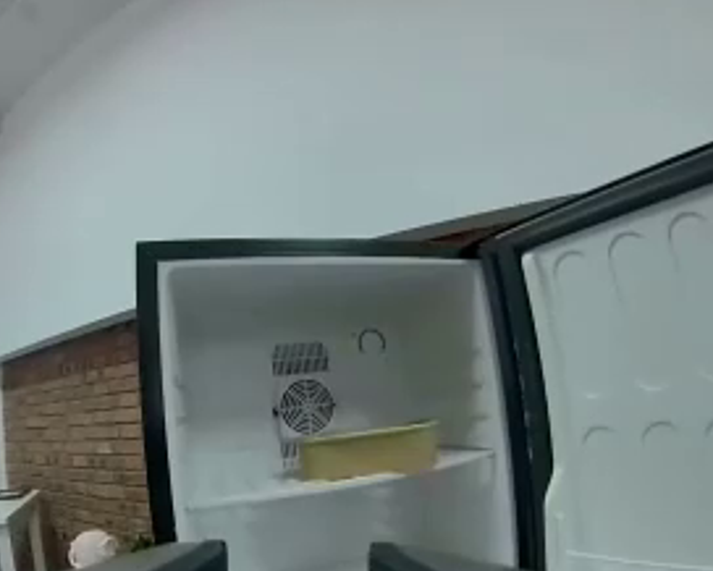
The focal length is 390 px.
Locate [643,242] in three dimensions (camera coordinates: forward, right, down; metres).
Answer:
(0.349, 0.274, -0.049)

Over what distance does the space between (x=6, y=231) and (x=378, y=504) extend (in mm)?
2260

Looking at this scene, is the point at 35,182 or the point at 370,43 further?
the point at 35,182

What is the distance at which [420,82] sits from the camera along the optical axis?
40.73 inches

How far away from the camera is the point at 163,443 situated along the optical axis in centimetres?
30.4

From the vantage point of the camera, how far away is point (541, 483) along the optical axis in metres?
0.380

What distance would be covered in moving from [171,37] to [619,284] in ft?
5.886

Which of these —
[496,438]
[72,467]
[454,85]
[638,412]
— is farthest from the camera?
[72,467]

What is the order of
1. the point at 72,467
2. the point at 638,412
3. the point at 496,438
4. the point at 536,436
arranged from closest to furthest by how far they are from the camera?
the point at 638,412
the point at 536,436
the point at 496,438
the point at 72,467

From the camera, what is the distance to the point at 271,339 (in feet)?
1.907

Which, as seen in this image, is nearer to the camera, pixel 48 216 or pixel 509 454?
pixel 509 454

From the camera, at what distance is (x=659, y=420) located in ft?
1.029

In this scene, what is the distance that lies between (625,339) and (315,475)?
13.46 inches

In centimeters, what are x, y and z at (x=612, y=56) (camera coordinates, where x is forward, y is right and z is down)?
(89.5, 65.1, -59.4)

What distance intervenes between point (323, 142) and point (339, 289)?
0.706 metres

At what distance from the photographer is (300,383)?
1.873 ft

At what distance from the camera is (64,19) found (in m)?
1.619

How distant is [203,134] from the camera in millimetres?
1242

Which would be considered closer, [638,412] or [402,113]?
[638,412]

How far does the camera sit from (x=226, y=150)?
1.192m

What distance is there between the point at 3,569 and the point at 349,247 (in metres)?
1.557

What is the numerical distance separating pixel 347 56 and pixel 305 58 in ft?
0.456

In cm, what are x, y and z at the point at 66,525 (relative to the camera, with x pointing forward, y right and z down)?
(122.6, -124.6, 101.1)
